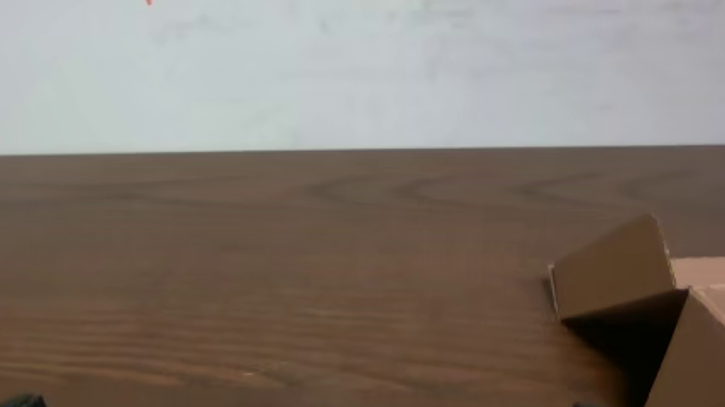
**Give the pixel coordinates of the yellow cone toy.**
No yellow cone toy visible

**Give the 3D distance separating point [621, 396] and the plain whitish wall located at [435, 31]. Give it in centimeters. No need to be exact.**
37

